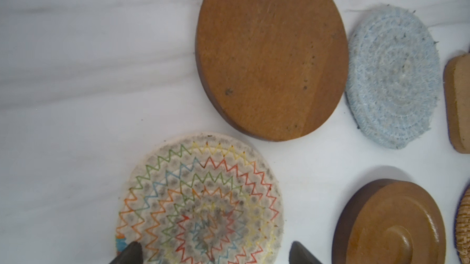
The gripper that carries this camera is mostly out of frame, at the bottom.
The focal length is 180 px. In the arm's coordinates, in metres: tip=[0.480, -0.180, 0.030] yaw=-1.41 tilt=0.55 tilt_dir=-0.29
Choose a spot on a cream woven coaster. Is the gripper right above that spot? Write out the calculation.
Cream woven coaster: pixel (200, 206)
Going straight down, the gripper lands at: (212, 244)
Gap right in the picture: about -0.007 m
Gap up in the picture: about 0.021 m
Picture right, in the arm's axes = (cos(yaw), sin(yaw)) = (cos(-1.41), sin(-1.41)) = (0.160, -0.987)
Picture up, in the arm's axes = (-sin(yaw), cos(yaw)) = (0.987, 0.160)
Move = gap right * picture right + gap up * picture up = -0.007 * (0.160, -0.987) + 0.021 * (0.987, 0.160) = (0.020, 0.010) m
Goal = tip + move = (0.480, -0.180) + (0.020, 0.010) = (0.500, -0.170) m
Distance to move = sqrt(0.020^2 + 0.010^2) = 0.022 m
Lined up (within 0.02 m)? 0.022 >= 0.02, so no
